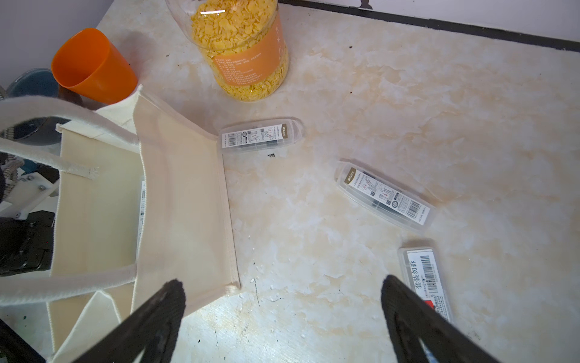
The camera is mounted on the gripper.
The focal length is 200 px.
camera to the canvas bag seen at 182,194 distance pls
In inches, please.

9.6

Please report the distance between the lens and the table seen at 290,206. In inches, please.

12.6

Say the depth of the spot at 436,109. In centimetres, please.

32.2

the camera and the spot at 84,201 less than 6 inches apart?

no

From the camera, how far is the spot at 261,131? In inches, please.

13.3

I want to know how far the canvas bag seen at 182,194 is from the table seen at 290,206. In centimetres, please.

15.4

